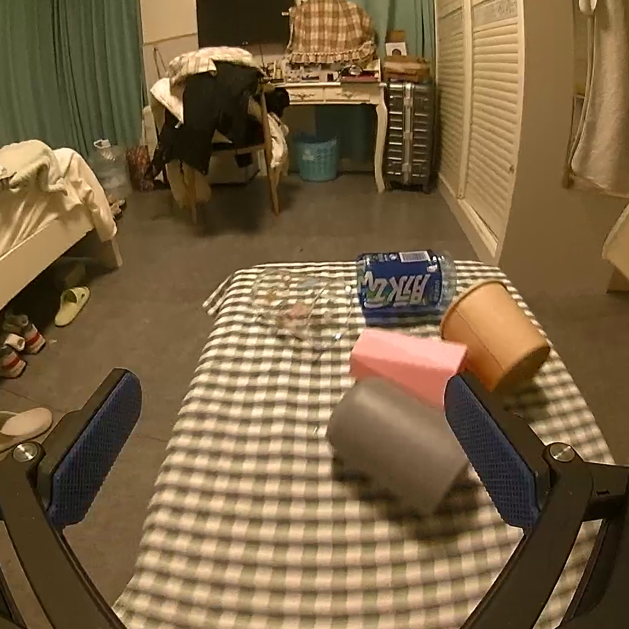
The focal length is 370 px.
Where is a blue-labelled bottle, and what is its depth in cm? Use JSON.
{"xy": [397, 286], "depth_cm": 39.5}
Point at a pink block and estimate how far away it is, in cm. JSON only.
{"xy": [421, 365], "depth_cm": 28.0}
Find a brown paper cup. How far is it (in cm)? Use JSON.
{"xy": [485, 319], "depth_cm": 29.9}
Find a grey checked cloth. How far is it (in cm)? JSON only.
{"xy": [260, 542], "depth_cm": 20.9}
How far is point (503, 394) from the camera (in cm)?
29.0
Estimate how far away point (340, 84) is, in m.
2.064
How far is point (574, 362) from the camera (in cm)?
92.2
